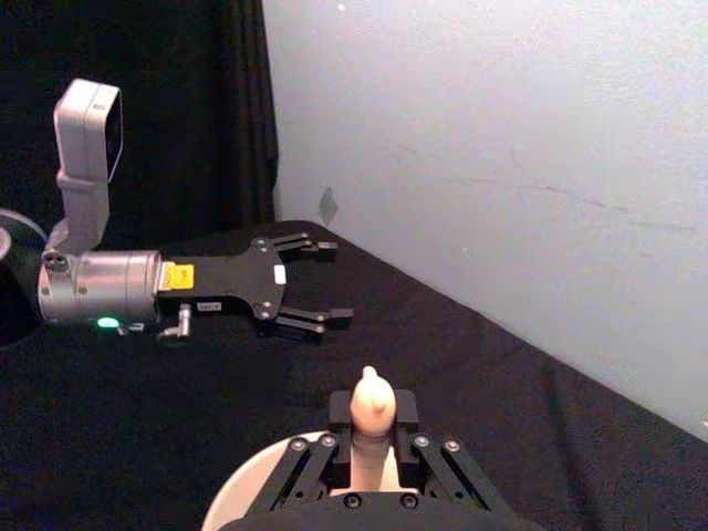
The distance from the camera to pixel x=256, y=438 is 371 mm.
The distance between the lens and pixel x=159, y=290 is 323 mm.
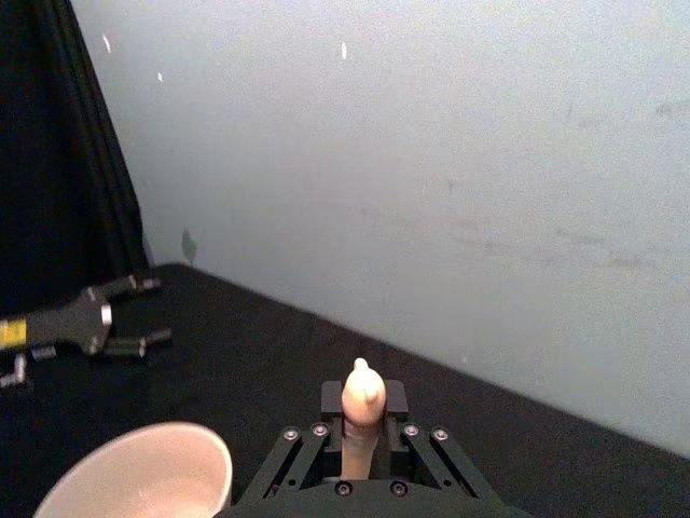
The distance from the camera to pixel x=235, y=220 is 727 mm.
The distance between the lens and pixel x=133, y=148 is 903 mm.
